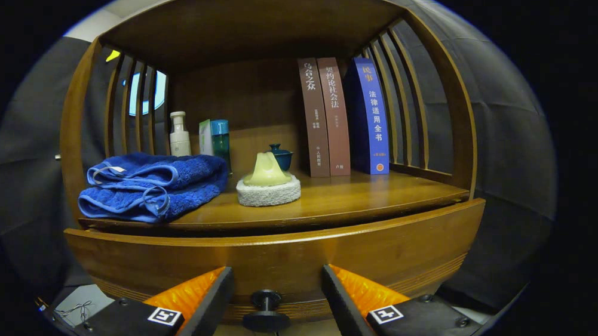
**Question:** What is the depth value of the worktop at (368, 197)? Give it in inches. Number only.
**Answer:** 7.9

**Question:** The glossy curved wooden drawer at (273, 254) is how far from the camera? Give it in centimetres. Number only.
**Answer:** 11.8

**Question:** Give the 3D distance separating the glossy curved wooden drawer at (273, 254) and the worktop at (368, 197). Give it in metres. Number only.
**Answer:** 0.128

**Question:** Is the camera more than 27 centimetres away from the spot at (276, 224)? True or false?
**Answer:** false

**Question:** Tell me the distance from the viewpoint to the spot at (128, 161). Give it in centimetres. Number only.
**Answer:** 20.9

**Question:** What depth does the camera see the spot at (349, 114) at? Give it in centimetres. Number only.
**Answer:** 39.9

